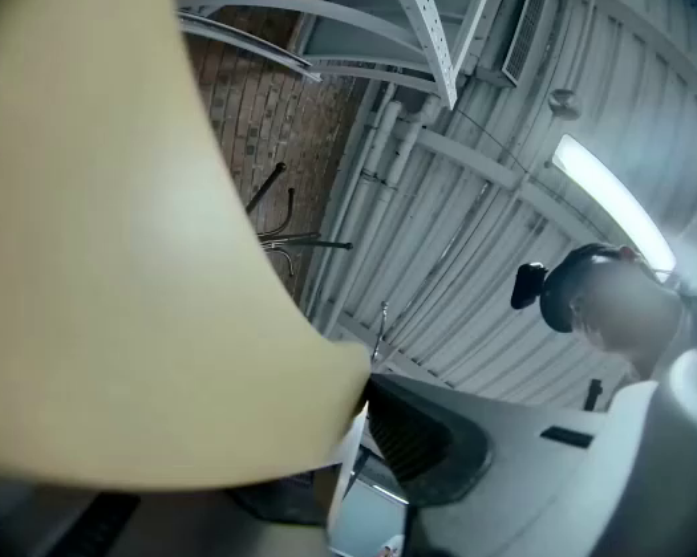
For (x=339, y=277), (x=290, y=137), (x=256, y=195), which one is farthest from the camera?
(x=339, y=277)

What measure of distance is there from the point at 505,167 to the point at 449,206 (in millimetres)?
486

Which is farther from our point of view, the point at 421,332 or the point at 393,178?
the point at 421,332

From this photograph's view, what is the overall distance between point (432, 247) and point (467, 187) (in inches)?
21.34

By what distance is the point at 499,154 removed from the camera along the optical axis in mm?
1065

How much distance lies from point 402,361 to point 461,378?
0.69 m

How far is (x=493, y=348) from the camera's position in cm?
161.2

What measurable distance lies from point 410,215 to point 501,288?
957mm

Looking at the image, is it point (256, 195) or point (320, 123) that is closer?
point (256, 195)

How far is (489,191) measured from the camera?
1204 millimetres

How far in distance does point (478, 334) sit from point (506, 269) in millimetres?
665

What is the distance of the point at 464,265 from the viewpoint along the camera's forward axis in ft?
4.92

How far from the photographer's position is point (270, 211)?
3.498ft

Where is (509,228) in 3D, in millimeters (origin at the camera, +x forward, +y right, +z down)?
(1229, 1184, -364)

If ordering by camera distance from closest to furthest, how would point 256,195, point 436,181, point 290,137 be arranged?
point 256,195 → point 290,137 → point 436,181

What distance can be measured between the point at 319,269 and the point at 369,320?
853 mm

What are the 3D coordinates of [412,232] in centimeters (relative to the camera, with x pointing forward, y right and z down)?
(161.2, 53.4, -38.3)

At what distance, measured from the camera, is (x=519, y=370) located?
5.041 ft

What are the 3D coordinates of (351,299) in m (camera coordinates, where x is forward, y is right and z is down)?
(2.207, 0.030, 0.230)

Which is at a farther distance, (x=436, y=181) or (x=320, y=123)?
(x=436, y=181)

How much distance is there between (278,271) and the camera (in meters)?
1.50

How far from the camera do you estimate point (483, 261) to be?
4.626ft

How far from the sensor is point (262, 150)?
0.79 metres
